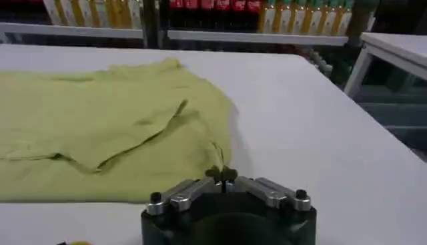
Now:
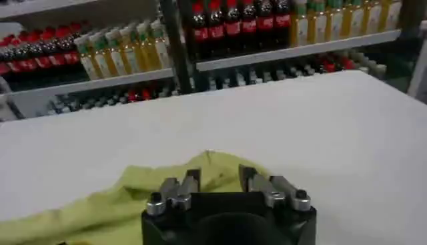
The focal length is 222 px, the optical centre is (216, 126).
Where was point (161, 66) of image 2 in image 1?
[132, 26]
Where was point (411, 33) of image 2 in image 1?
[356, 42]
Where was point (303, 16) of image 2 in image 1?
[271, 6]
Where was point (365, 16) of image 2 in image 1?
[323, 19]
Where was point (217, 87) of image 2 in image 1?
hidden
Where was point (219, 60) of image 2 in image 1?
[189, 31]
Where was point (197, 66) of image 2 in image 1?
[168, 34]
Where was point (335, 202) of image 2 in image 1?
[246, 130]
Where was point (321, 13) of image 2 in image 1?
[288, 7]
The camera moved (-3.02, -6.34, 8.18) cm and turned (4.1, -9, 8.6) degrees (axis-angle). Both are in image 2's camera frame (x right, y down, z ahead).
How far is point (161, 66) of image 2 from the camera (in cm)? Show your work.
Same point in image 1: (132, 26)
Lens distortion: small
Corrected for the turn = (132, 26) rotated by (-4.1, 9, -8.6) degrees = (160, 59)
Disparity in y = 59 - 66 = -7 px, too small to triangulate
Estimated depth ≈ 103.3 cm
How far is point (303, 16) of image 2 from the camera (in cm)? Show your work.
Same point in image 1: (271, 6)
Lens distortion: small
Corrected for the turn = (271, 6) rotated by (-4.1, 9, -8.6) degrees = (289, 11)
Disparity in x = 289 - 303 = -14 px
Pixels from centre = 289 - 216 = 73 px
Depth = (focal length * move right - pixels from centre * move ahead) / disparity = (222 * (-3.02) - 73 * 8.18) / (-14) = (-670.44 - 597.14) / (-14) = -1267.58 / (-14) = 90.5 cm
